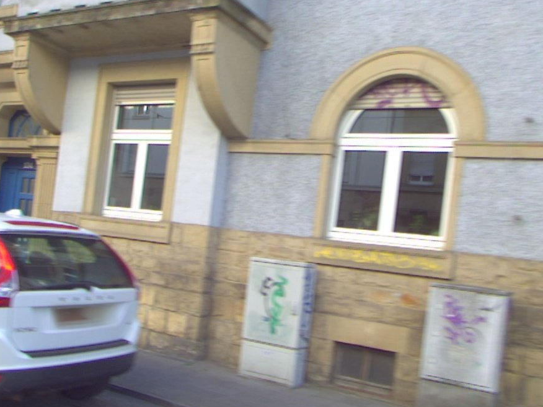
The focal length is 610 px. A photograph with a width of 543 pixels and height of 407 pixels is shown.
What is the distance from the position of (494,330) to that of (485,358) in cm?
29

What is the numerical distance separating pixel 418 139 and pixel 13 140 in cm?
699

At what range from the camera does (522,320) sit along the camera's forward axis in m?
6.28

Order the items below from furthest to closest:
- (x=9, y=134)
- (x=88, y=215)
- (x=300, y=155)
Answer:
1. (x=9, y=134)
2. (x=88, y=215)
3. (x=300, y=155)

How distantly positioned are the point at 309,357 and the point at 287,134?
2.72 metres

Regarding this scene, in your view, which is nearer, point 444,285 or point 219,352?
point 444,285

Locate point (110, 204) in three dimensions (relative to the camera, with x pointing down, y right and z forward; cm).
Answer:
(3, -249, 940)

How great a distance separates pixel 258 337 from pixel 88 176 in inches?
150

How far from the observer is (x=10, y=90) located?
36.5ft

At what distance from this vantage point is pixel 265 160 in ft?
26.5

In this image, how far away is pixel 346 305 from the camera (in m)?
7.24

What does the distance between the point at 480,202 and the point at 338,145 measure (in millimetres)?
1879

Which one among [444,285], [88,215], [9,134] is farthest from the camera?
[9,134]

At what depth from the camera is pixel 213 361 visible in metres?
7.96

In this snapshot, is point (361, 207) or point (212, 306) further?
point (361, 207)

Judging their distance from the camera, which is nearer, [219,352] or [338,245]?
[338,245]

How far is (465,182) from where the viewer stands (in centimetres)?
678

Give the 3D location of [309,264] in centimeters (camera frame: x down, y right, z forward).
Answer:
(70, 44, 718)

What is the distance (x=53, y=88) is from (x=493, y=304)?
23.1 feet

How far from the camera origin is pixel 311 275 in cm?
724

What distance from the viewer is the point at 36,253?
4.63m

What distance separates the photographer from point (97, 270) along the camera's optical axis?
500 cm

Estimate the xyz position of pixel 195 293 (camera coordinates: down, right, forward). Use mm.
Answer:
(1149, -1002, 7972)
